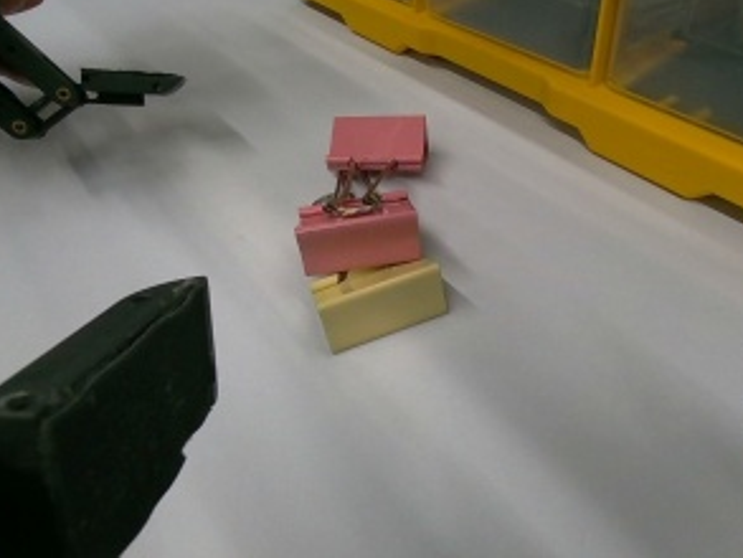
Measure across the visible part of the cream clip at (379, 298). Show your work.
Physical size: about 4.2 cm
Endpoints: (320, 318), (442, 278)
Size in the image = sqrt((442 - 320)^2 + (318 - 278)^2) = 128 px
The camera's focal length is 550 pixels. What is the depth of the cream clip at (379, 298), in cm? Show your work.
Distance = focal length * physical size / size in the image = 550 * 4.2 / 128 = 18.0 cm
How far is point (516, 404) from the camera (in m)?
0.165
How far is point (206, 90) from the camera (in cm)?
32.0
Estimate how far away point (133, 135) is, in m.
0.290
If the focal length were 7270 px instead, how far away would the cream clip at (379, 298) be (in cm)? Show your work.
Distance = focal length * physical size / size in the image = 7270 * 4.2 / 128 = 238.5 cm
